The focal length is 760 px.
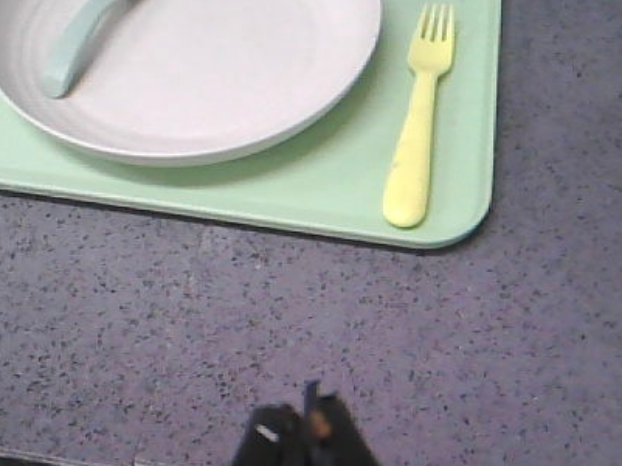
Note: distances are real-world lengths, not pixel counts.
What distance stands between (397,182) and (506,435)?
135mm

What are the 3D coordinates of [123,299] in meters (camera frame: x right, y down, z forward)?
(-0.089, 0.031, 0.360)

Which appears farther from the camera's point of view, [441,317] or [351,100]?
[351,100]

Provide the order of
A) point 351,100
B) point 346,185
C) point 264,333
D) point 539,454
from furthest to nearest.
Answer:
point 351,100 > point 346,185 > point 264,333 > point 539,454

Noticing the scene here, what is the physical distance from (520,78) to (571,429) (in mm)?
209

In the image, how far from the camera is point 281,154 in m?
0.409

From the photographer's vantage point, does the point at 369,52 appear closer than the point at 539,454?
No

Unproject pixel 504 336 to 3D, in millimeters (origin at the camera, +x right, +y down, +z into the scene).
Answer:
(88, 47, 351)

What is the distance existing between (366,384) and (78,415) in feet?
0.413

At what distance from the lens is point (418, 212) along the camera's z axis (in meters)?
0.381

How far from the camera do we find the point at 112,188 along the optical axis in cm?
39.3

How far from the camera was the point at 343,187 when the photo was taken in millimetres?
397

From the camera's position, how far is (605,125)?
1.396ft

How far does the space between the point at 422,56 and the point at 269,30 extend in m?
0.093

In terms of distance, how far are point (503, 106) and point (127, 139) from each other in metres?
0.208

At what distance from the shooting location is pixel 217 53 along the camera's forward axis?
45.2 cm

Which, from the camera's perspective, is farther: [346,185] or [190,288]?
[346,185]

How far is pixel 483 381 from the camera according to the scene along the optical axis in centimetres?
33.8

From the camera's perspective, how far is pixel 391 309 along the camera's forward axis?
0.358 metres

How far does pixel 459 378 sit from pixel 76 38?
0.943 feet

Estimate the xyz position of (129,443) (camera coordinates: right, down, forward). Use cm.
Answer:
(-7.7, 8.9, 31.9)

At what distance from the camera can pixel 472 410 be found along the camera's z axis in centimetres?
33.0

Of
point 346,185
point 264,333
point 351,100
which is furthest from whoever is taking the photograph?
point 351,100
